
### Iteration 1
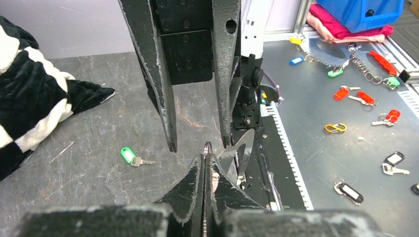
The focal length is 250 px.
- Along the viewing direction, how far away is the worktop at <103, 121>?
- roughly 24.9 in

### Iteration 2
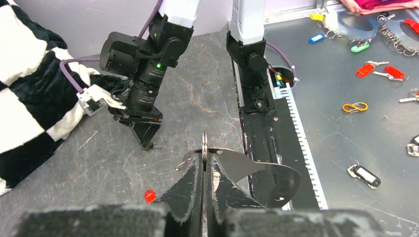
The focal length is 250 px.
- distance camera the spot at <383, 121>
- roughly 20.7 in
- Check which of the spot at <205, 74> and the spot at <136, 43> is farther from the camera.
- the spot at <205, 74>

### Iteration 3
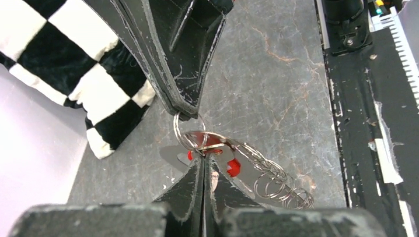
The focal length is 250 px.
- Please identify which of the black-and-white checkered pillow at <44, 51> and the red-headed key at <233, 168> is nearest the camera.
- the red-headed key
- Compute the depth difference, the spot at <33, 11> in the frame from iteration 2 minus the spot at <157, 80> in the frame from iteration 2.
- roughly 12.3 in

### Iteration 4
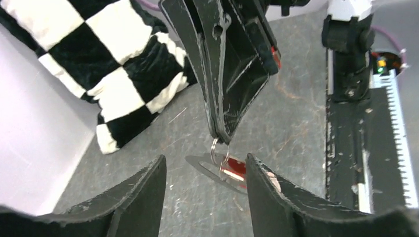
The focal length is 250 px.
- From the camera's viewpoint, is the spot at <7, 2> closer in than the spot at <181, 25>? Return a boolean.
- false
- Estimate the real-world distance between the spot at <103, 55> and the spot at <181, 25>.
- roughly 21.2 in
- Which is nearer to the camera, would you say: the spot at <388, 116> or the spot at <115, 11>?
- the spot at <388, 116>
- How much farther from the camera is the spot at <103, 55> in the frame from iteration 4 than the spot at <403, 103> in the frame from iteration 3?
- 10.9 in
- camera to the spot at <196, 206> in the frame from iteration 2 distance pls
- roughly 3.1 in
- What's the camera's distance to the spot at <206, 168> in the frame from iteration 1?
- roughly 4.7 in
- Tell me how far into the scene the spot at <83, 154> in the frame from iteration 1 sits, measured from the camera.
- roughly 22.3 in
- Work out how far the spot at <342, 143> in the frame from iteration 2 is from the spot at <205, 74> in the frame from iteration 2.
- roughly 15.3 in
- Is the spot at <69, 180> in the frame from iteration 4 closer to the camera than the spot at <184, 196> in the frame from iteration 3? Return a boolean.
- false
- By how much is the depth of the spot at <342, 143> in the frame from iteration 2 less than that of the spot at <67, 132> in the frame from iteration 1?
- 3.8 in
